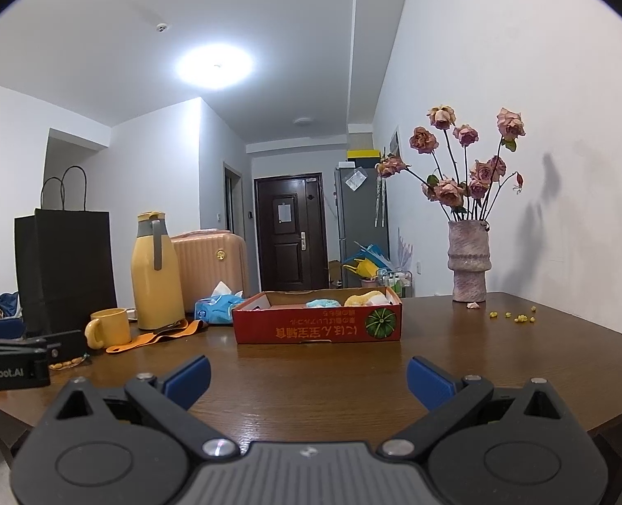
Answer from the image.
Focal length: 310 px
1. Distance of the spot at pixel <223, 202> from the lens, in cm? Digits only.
387.9
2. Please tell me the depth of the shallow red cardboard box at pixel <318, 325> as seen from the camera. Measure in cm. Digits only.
56.3
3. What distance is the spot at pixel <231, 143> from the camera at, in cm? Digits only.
423.0
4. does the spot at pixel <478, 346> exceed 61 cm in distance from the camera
no
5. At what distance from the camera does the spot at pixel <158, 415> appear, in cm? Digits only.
6.1
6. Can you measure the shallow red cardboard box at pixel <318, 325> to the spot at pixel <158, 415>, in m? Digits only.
0.514
